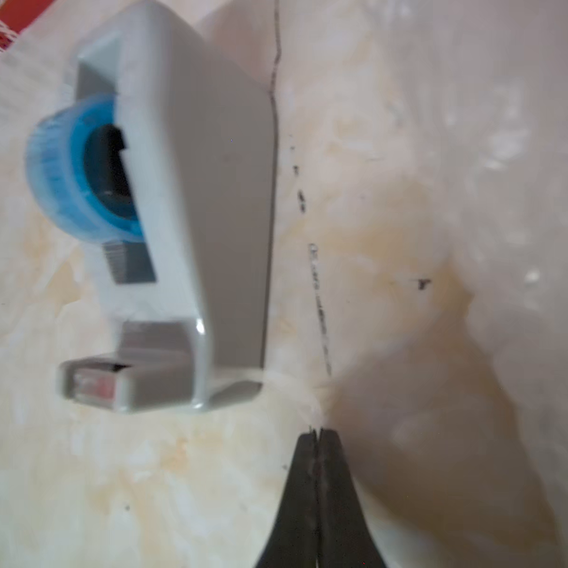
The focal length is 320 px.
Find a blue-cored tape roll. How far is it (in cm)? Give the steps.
Pixel: (70, 170)
Edge pixels: (31, 187), (120, 167)
Size in pixels = √((120 - 31)² + (187 - 167)²) = 91 px
Physical size ≈ 2.4 cm
Distance from the camera = focal length × physical size / size in pixels = 320 × 2.4 / 91 = 8.4 cm
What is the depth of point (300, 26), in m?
0.125
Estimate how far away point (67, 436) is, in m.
0.171
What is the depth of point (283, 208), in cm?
12.0
